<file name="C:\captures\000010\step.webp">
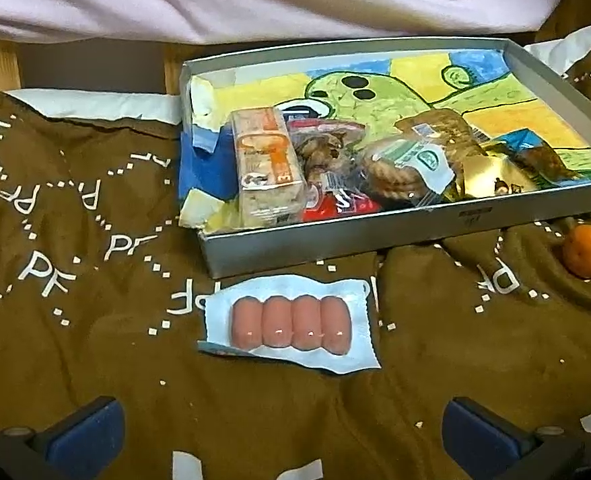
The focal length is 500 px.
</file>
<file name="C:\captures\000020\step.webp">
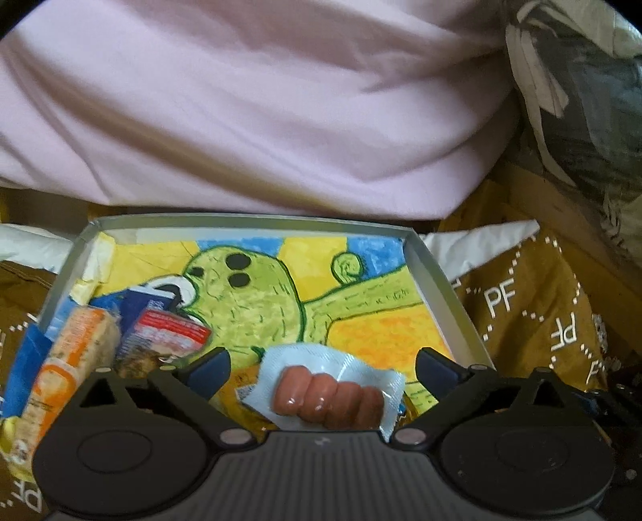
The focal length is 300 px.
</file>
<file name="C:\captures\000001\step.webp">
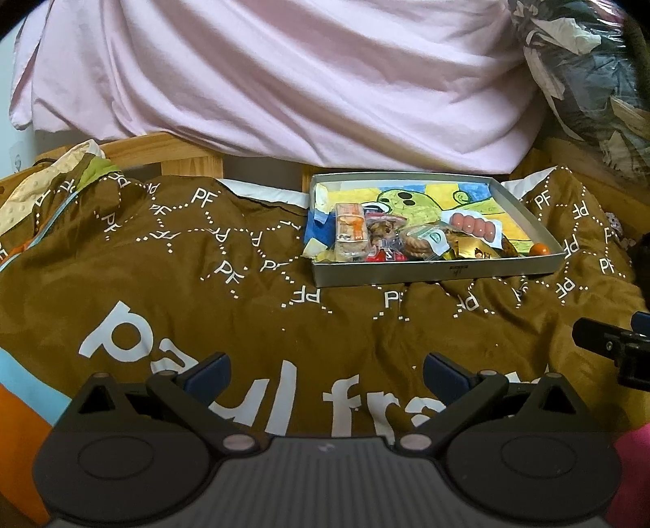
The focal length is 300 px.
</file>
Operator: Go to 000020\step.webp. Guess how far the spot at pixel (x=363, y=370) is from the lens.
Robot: 177 millimetres
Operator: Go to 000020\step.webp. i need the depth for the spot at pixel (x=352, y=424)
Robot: 152 millimetres
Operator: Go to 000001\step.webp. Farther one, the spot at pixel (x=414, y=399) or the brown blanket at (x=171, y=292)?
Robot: The brown blanket at (x=171, y=292)
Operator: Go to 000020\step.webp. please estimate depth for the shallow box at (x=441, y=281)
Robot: 275 millimetres
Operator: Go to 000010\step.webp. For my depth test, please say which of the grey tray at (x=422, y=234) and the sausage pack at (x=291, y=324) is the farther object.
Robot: The grey tray
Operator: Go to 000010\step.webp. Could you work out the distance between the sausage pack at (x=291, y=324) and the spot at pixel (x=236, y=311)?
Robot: 30 millimetres
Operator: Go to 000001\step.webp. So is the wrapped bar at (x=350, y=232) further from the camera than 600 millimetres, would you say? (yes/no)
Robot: No
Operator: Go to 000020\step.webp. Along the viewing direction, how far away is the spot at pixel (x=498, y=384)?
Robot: 81 millimetres
